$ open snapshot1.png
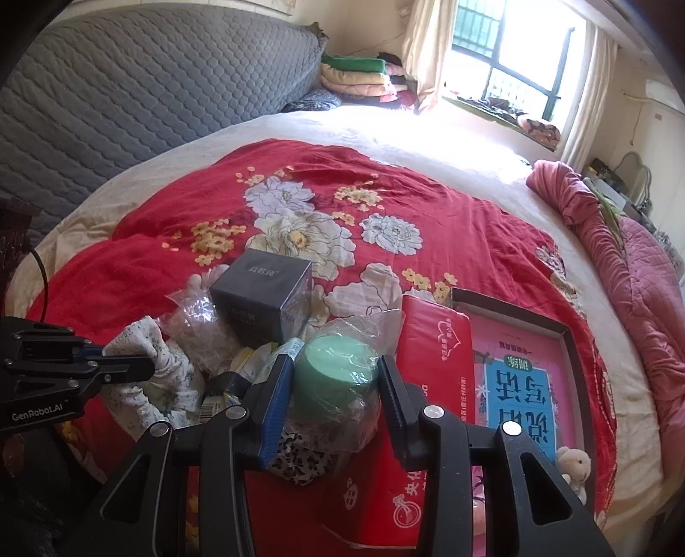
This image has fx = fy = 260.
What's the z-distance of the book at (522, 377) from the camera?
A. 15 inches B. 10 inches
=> B
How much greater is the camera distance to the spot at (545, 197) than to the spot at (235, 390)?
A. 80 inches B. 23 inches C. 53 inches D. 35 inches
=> B
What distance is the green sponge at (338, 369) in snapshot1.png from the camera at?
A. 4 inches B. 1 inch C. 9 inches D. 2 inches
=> A
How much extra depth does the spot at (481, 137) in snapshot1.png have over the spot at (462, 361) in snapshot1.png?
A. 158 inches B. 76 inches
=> B
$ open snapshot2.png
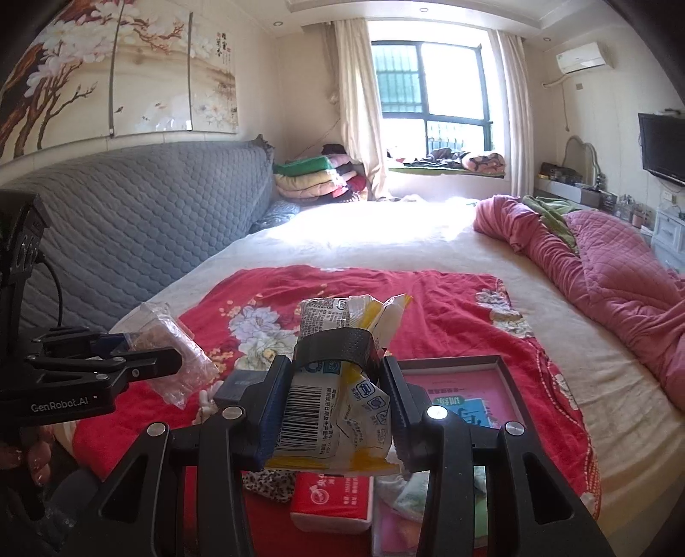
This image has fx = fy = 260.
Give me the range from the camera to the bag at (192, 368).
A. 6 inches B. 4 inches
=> A
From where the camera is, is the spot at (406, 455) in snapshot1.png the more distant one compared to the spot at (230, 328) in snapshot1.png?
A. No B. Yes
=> A
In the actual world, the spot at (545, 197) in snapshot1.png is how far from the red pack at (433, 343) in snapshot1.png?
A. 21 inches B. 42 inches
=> B
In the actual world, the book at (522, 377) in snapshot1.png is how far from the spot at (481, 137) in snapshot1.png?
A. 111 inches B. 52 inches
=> A
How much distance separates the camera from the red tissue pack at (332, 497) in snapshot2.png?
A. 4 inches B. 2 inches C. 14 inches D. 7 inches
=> D
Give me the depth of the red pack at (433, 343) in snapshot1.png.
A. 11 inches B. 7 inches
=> B
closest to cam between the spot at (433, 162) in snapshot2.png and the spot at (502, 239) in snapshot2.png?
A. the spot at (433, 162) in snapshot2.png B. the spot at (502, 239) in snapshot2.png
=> B
